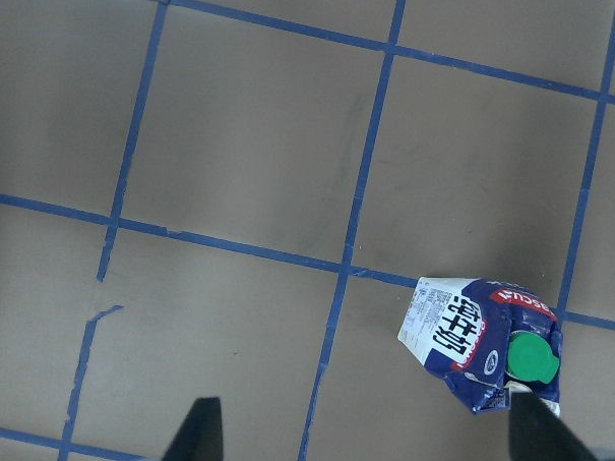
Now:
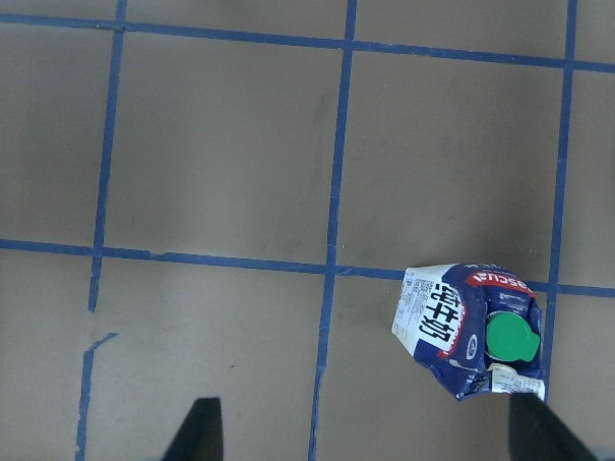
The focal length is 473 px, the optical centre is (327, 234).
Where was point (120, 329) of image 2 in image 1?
[126, 302]
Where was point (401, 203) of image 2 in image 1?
[422, 211]
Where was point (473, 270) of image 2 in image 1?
[497, 287]
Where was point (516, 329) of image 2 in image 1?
[538, 350]
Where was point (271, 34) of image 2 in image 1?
[316, 27]
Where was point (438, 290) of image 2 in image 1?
[457, 302]
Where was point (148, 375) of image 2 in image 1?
[149, 352]
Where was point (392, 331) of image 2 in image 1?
[399, 337]
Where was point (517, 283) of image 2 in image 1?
[541, 305]
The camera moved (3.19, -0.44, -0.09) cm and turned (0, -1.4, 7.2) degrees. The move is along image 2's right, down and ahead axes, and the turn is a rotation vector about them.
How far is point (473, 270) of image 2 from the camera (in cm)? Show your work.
Same point in image 1: (497, 287)
Lens distortion: small
With the camera's turn undone = (497, 287) rotated by (0, 1.4, -7.2) degrees = (516, 265)
Parallax in x = 516 - 473 = 43 px
Pixels from centre = 516 - 327 = 189 px
Depth = (focal length × move right - pixels from centre × move ahead) / parallax = (473 × 3.19 - 189 × (-0.09)) / 43 = (1508.87 - (-17.01)) / 43 = 1525.88 / 43 = 35.5 cm
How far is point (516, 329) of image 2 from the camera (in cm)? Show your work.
Same point in image 1: (538, 350)
Lens distortion: small
With the camera's turn undone = (538, 350) rotated by (0, 1.4, -7.2) degrees = (565, 323)
Parallax in x = 565 - 516 = 49 px
Pixels from centre = 565 - 327 = 238 px
Depth = (focal length × move right - pixels from centre × move ahead) / parallax = (473 × 3.19 - 238 × (-0.09)) / 49 = (1508.87 - (-21.42)) / 49 = 1530.29 / 49 = 31.2 cm
